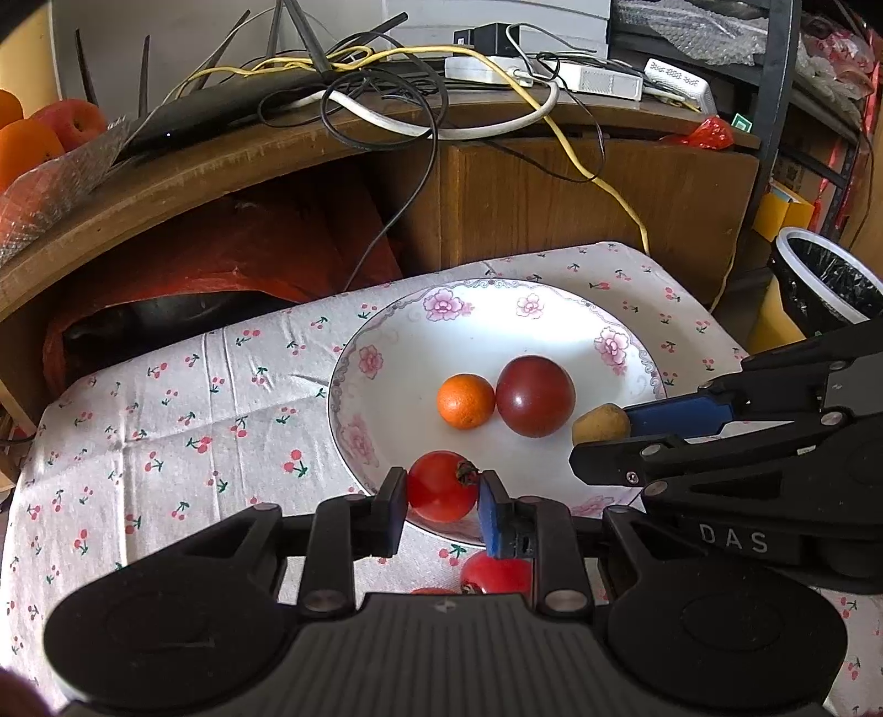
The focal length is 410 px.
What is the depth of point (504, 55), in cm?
32.8
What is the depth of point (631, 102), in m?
0.34
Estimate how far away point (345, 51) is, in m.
0.31
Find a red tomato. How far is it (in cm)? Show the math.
Location: (442, 481)
Endpoints: (442, 450), (442, 522)
Span in pixels = 522 − 450 = 72 px
Physical span ≈ 2.7 cm
Depth = focal length × physical span ÷ span in pixels = 410 × 2.7 ÷ 72 = 15.4 cm
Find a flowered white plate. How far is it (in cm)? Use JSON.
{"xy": [434, 335], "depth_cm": 26.4}
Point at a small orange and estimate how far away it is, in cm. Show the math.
Location: (464, 399)
Endpoints: (436, 402), (495, 402)
Span in pixels = 495 − 436 = 59 px
Physical span ≈ 3.0 cm
Depth = focal length × physical span ÷ span in pixels = 410 × 3.0 ÷ 59 = 20.8 cm
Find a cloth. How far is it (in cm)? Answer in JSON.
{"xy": [158, 447], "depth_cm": 21.2}
